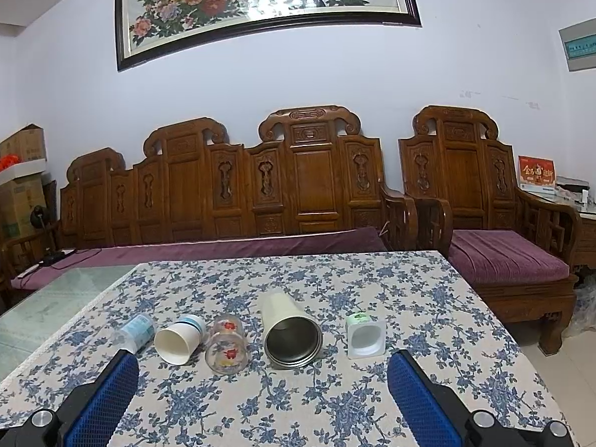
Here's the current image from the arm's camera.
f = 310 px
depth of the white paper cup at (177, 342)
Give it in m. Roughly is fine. 0.49
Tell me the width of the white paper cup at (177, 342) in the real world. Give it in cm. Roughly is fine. 6
